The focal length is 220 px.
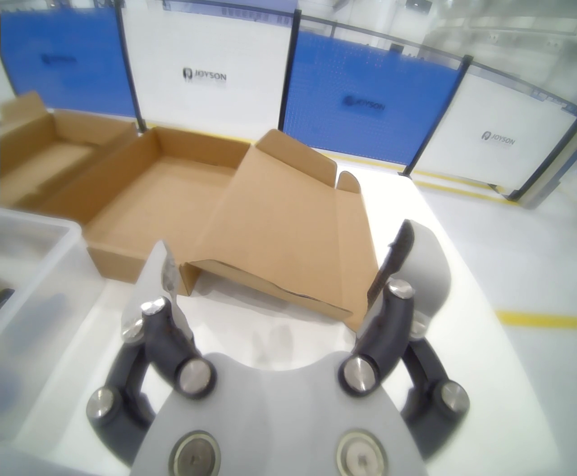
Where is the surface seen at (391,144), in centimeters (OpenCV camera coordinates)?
(117.8, -92.7, 235.5)

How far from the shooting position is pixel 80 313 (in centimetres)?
23.0

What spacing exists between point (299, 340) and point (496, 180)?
3688 millimetres

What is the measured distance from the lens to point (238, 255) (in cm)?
26.8

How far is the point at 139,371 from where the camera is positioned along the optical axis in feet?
0.243

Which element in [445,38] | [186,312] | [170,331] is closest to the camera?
[170,331]

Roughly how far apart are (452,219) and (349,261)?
2375 millimetres

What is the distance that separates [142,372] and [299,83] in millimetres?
2360

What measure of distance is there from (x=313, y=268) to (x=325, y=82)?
2.185 metres

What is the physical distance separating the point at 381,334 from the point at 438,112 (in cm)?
282.9

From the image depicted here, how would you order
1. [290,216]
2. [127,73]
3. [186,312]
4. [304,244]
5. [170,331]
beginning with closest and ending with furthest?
1. [170,331]
2. [186,312]
3. [304,244]
4. [290,216]
5. [127,73]

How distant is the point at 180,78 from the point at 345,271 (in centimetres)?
249.3

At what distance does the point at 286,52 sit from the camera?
1831 mm

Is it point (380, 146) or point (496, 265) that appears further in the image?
point (380, 146)

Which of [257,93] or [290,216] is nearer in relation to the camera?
[290,216]

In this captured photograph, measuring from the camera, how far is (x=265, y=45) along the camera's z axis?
1.804 metres

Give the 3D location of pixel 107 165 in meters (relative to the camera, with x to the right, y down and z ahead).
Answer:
(-0.297, -0.106, 0.352)

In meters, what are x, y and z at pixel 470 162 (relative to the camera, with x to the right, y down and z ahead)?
(2.222, -0.786, 2.485)

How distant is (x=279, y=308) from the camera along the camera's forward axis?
282mm

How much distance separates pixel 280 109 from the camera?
214.2cm

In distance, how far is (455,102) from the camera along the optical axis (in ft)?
6.711

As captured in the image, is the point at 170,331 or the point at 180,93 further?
the point at 180,93

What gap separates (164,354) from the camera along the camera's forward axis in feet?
0.220
